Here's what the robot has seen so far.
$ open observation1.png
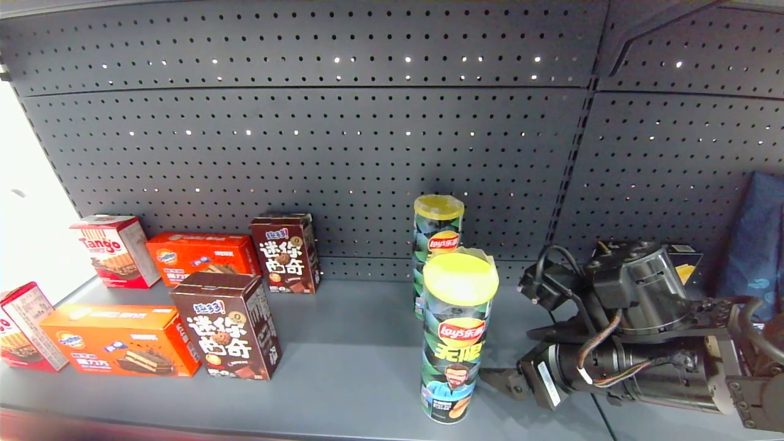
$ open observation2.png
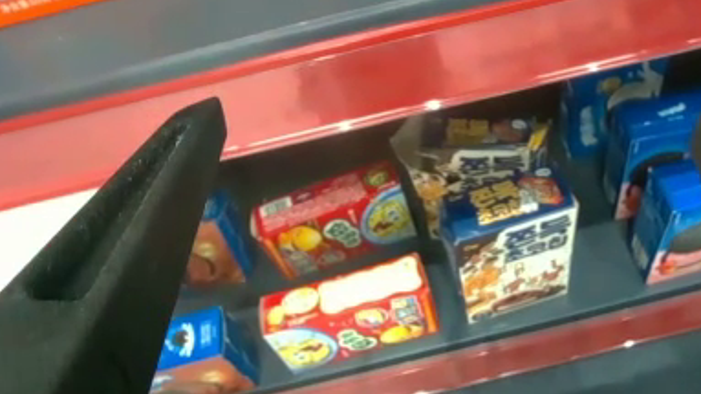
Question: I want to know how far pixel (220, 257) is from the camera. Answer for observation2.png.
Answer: 66.6 centimeters.

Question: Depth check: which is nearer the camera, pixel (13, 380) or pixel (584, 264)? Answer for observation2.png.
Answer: Pixel (13, 380).

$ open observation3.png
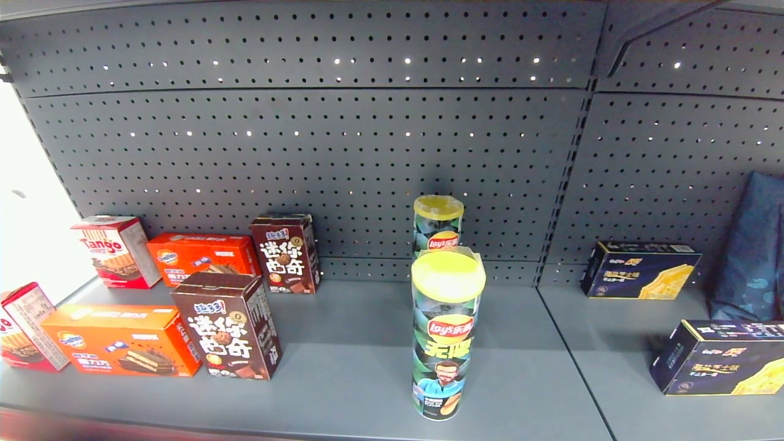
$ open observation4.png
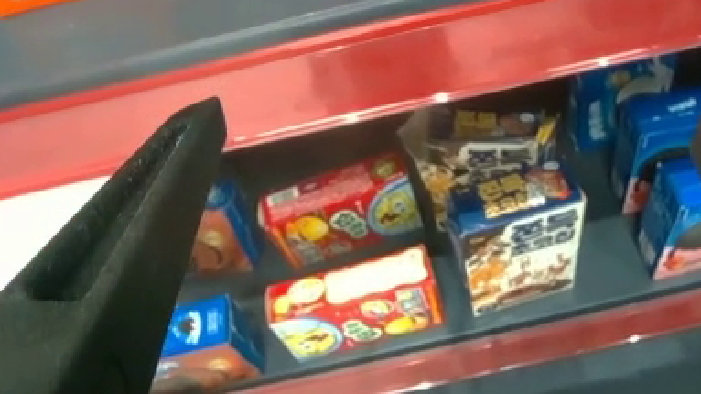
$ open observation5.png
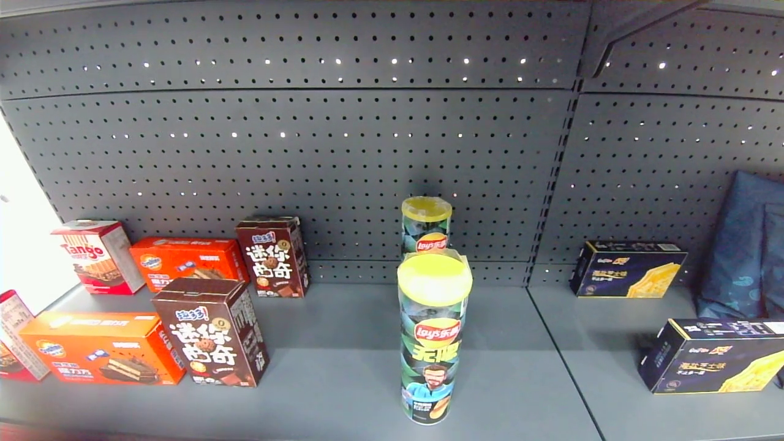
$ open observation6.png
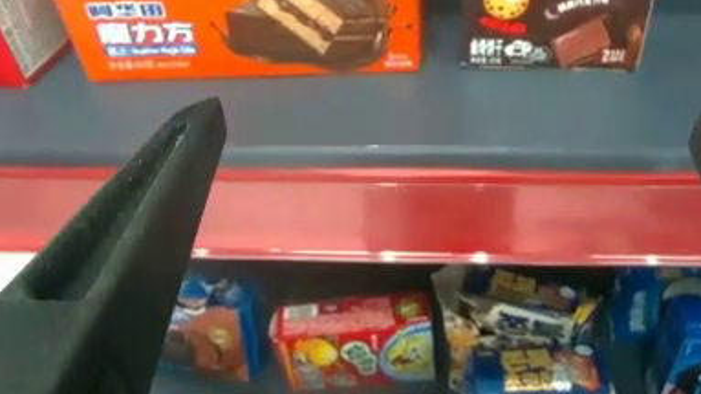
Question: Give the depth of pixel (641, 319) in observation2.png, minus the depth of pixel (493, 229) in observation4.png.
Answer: 8.3 centimeters.

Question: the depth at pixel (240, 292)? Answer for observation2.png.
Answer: 68.2 centimeters.

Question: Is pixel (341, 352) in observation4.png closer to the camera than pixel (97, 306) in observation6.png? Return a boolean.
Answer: False

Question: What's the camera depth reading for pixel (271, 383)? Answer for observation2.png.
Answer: 62.9 centimeters.

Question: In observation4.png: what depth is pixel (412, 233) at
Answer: 65.9 centimeters.

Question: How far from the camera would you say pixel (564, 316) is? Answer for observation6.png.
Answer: 51.2 centimeters.

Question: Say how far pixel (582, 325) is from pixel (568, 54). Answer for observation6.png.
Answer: 28.8 centimeters.

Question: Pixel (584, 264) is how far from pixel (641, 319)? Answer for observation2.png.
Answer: 7.7 centimeters.

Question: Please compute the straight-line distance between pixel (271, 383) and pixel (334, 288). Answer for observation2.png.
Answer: 13.4 centimeters.

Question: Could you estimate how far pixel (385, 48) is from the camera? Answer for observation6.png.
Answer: 33.2 centimeters.

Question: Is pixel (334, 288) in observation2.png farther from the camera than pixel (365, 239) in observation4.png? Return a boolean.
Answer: False

